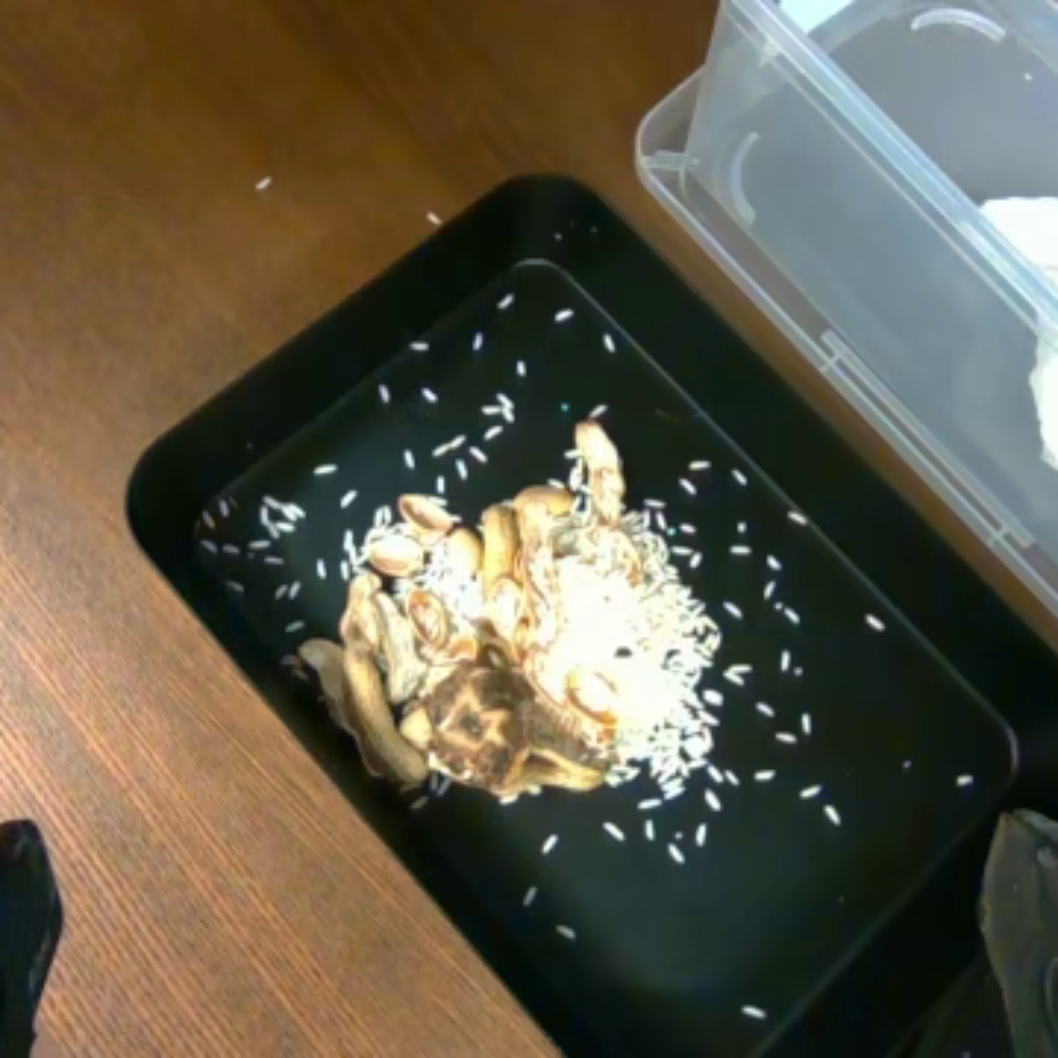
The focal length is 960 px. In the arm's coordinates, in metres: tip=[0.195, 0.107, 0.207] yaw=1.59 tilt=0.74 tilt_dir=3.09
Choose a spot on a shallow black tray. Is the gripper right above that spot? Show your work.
Shallow black tray: pixel (809, 915)
Going straight down, the gripper lands at: (480, 824)
Gap right in the picture: about 0.105 m
Gap up in the picture: about -0.028 m
Picture right, in the arm's axes = (cos(yaw), sin(yaw)) = (cos(1.59), sin(1.59)) = (-0.019, 1.000)
Picture up, in the arm's axes = (-sin(yaw), cos(yaw)) = (-1.000, -0.019)
Move = gap right * picture right + gap up * picture up = 0.105 * (-0.019, 1.000) + (-0.028) * (-1.000, -0.019) = (0.026, 0.106) m
Target = tip + move = (0.195, 0.107) + (0.026, 0.106) = (0.221, 0.213) m
Length of the move = sqrt(0.026^2 + 0.106^2) = 0.109 m
Lined up (within 0.02 m)? 0.109 >= 0.02, so no
